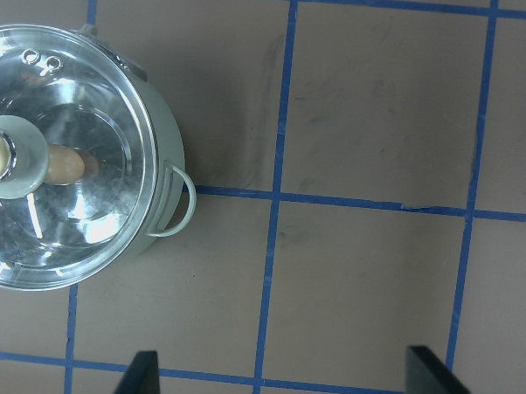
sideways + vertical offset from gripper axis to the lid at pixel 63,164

Move 20.3 cm to the left and 7.9 cm up.

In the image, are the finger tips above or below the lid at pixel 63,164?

In the image, the finger tips are below the lid at pixel 63,164.

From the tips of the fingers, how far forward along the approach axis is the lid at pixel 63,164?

26.3 cm forward.

